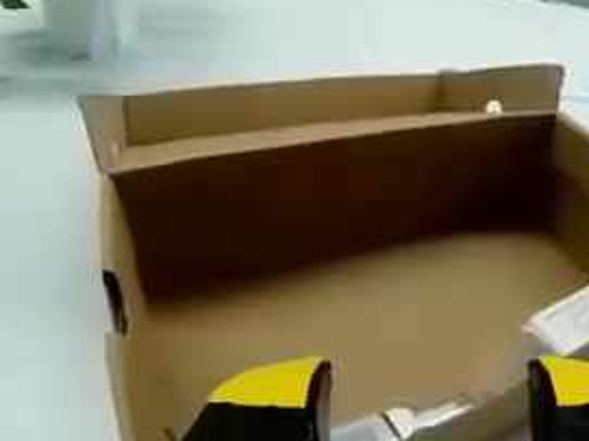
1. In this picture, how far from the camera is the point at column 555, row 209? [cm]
29.0 cm.
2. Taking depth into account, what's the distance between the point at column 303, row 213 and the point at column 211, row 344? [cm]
Roughly 9.0 cm in a straight line.
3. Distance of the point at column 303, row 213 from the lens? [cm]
I'd estimate 26.3 cm.
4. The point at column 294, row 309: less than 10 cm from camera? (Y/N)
N.
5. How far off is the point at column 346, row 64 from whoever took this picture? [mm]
Around 532 mm.
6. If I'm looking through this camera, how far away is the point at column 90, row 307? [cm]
Around 26.2 cm.
